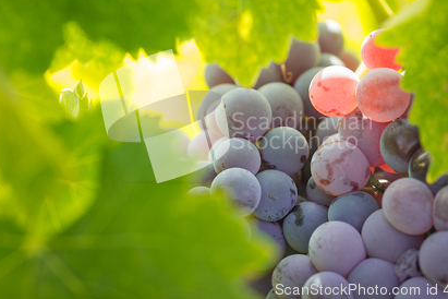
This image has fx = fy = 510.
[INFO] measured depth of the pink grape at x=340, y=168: 127 mm
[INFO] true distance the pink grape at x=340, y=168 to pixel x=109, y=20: 73 mm
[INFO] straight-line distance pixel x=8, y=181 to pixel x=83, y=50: 25 mm
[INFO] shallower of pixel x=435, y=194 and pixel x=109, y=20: pixel x=109, y=20
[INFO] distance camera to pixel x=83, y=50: 84 mm
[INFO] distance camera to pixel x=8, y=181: 70 mm
